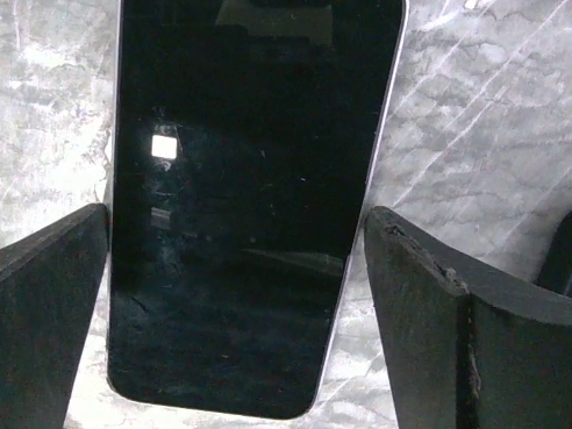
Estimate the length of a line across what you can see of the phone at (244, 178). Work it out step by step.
True span ≈ 7.0 cm
Opposite edges: (113, 161), (366, 194)
Apparent span = √((366 − 113)² + (194 − 161)²) = 255 px
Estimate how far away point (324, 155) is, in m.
0.136
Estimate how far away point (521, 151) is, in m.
0.145
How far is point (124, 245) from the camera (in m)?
0.148
